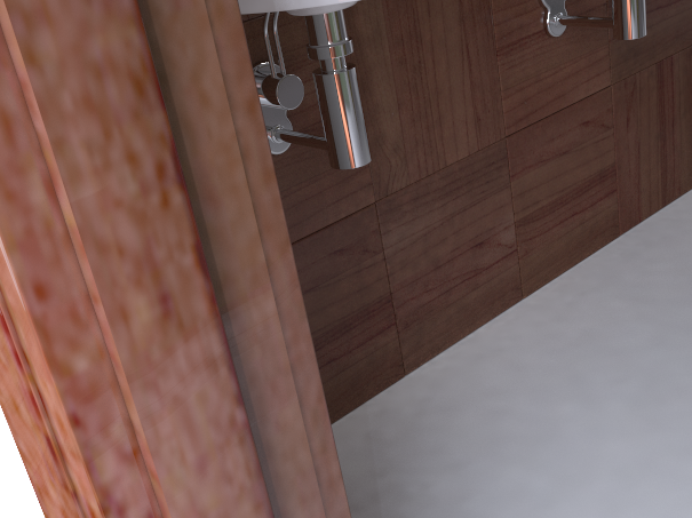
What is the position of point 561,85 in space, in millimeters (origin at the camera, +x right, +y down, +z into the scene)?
(388, -314, 1828)

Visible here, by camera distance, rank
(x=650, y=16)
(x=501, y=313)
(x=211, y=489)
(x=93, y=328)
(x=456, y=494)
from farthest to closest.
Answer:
(x=650, y=16)
(x=501, y=313)
(x=456, y=494)
(x=211, y=489)
(x=93, y=328)

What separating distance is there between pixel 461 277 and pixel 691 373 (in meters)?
0.42

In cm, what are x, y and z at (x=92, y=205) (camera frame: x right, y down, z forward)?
(-12, -2, 49)

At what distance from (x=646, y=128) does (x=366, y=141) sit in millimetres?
958

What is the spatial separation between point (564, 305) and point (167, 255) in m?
1.41

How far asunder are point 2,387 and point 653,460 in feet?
3.44

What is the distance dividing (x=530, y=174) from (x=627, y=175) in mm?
318

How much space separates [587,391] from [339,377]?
0.39 m

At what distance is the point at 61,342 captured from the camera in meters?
0.50

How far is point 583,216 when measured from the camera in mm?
1958

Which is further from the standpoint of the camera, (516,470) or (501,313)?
(501,313)

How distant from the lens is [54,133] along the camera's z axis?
0.47 m

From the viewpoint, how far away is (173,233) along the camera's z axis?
52 centimetres

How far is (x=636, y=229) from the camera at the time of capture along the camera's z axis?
208 centimetres

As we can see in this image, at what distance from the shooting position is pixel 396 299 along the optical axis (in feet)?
5.42

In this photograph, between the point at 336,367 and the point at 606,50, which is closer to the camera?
the point at 336,367

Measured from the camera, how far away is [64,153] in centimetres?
47

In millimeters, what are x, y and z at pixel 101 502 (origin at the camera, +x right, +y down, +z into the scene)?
(-127, 127, 533)

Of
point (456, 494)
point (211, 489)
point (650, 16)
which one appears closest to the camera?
point (211, 489)

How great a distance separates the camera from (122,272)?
50 cm

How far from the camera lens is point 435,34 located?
1.59 m

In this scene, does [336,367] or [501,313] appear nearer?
[336,367]
